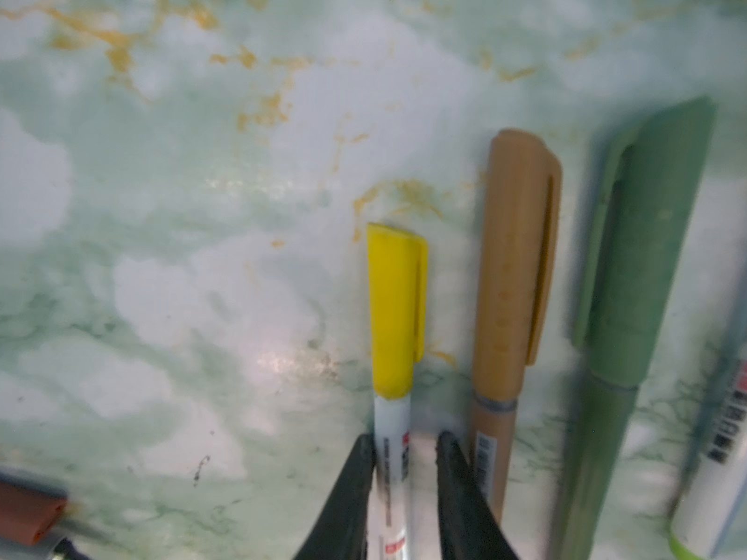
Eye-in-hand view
Query: If this image were projected onto a thin translucent screen, which side of the tan capped pen at <510, 271> would the yellow cap at <396, 310> seem to be on, left or right, to someone standing beside the projector?
Result: left
Query: Sliding the tan capped pen at <510, 271> straight sideways in the image until it meets the yellow cap at <396, 310>, which direction would it travel: left or right?
Result: left
